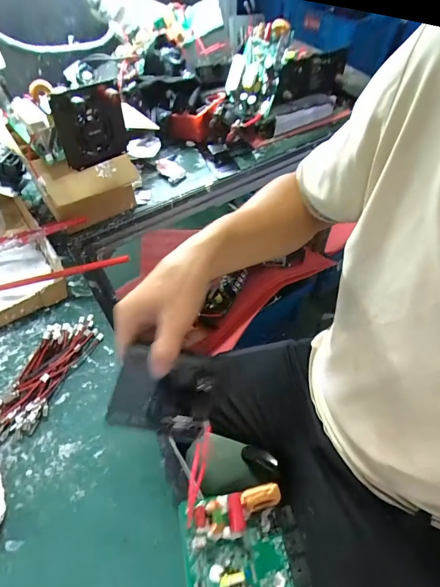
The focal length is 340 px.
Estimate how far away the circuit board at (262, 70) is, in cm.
69.2
